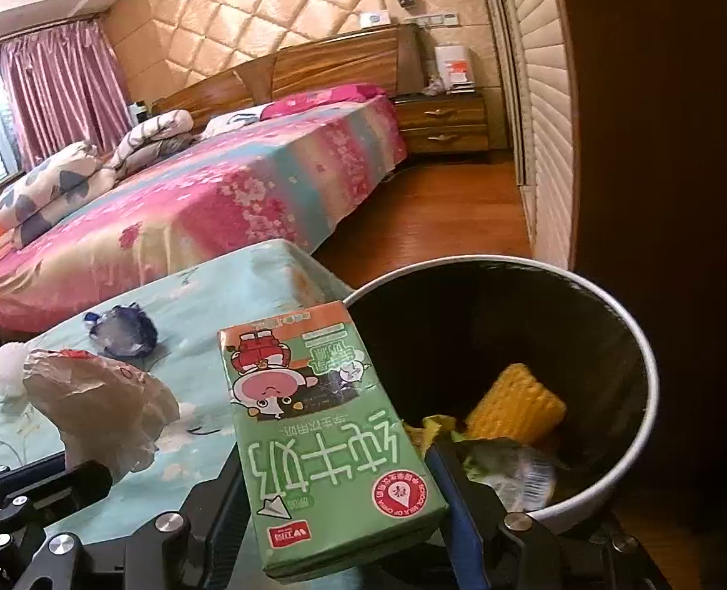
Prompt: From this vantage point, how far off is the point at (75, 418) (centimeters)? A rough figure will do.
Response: It's roughly 10 centimeters from the lens.

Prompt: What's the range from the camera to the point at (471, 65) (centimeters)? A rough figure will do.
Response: That's 182 centimeters.

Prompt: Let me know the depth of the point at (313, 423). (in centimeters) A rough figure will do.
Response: Roughly 9 centimeters.

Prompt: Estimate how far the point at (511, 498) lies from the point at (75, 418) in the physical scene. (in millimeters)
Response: That's roughly 167 millimeters.

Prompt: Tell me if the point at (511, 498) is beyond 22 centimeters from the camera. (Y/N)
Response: N

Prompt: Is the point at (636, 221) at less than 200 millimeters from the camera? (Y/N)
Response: N

